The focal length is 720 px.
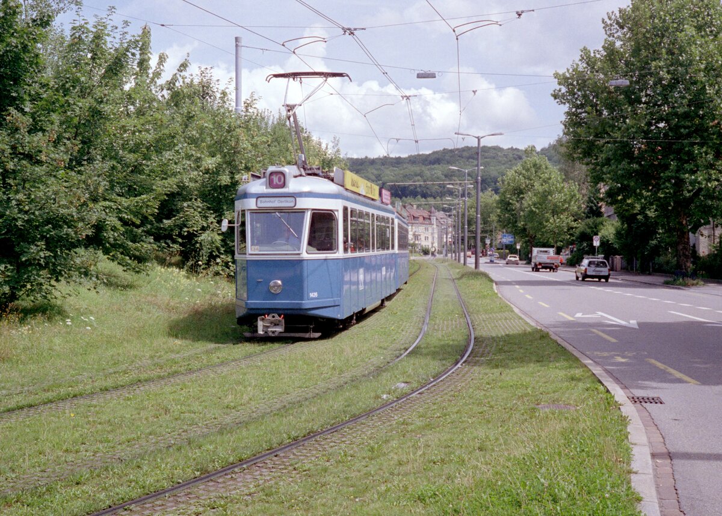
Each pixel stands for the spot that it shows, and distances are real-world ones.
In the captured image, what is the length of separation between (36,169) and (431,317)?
34.2ft

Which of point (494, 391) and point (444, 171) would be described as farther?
point (444, 171)

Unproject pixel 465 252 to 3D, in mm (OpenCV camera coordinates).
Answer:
(9411, -515, 64812)

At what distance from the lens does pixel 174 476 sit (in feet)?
19.3

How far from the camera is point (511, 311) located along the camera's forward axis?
2102 cm

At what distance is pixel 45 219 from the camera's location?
13438 millimetres

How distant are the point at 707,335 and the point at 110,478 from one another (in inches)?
520

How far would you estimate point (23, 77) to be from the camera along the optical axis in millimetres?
14422

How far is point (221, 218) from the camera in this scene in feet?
87.1

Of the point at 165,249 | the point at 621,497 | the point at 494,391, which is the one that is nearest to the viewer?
the point at 621,497

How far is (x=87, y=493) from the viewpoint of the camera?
18.0ft

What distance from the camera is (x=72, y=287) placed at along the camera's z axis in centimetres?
1736

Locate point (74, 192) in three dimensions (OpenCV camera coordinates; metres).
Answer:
(-5.52, -1.27, 13.88)

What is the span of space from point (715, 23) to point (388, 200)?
23701 millimetres

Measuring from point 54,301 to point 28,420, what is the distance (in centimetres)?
835

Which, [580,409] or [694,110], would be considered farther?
[694,110]

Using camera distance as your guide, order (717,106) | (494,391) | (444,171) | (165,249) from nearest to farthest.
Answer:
(494,391)
(165,249)
(717,106)
(444,171)

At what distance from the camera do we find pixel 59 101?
599 inches

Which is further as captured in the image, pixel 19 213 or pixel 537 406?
pixel 19 213

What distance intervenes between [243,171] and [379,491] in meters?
22.5

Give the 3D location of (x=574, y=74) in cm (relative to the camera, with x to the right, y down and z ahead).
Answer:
(1218, -1047, 4094)

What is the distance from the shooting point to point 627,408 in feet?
25.9

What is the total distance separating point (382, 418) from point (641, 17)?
36758mm
